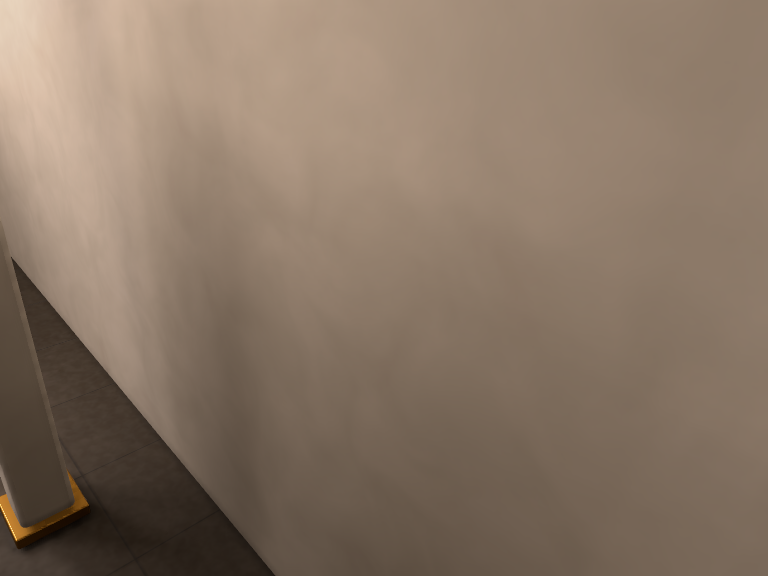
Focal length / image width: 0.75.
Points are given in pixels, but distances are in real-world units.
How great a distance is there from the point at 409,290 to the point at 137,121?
55.08 inches

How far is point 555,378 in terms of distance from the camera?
108.6cm

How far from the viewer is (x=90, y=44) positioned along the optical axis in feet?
7.340

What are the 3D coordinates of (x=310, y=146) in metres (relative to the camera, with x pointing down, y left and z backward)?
(-0.345, 0.179, -1.422)

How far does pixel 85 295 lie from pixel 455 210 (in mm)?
2915

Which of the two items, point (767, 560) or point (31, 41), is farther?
point (31, 41)

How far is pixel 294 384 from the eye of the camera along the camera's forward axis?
6.025ft

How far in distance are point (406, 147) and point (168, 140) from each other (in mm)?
1135

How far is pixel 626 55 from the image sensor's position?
0.828m

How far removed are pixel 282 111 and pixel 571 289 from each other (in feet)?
2.829

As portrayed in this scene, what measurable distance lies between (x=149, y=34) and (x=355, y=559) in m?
1.810

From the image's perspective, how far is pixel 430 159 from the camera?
1153mm

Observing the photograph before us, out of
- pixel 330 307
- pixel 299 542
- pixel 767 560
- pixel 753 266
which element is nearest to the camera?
pixel 753 266

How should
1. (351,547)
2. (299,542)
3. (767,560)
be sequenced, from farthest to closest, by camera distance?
(299,542), (351,547), (767,560)

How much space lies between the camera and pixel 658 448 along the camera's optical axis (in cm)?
97.2

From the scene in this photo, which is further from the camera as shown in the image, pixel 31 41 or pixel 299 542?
pixel 31 41

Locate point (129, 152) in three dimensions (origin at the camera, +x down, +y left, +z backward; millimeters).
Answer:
(-527, 990, -2267)

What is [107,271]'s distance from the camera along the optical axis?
2927 millimetres

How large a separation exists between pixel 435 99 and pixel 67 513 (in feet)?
8.182

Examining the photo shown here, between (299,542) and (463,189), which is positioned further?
(299,542)

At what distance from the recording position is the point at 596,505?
1.102m

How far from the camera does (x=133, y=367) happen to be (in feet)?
10.125

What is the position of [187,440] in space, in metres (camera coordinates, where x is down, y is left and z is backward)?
(0.728, 0.938, -2.781)
